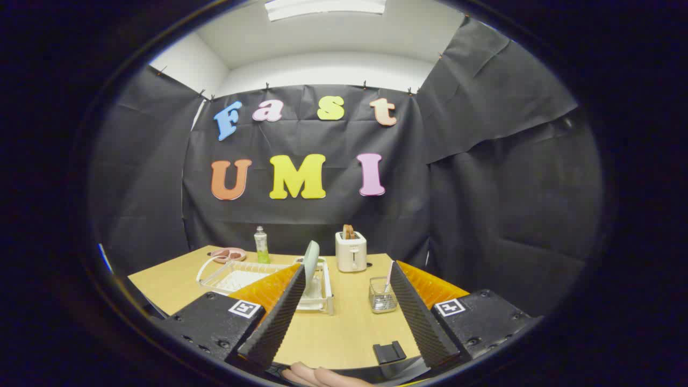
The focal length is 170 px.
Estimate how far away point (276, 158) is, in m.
1.01
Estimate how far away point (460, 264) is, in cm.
69.2
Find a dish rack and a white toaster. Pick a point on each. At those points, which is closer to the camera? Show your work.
Dish rack: pixel (237, 274), depth ≈ 53.3 cm
White toaster: pixel (350, 248), depth ≈ 69.8 cm
Compare the depths: 53.3 < 69.8
Closer: dish rack
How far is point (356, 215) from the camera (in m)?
1.07
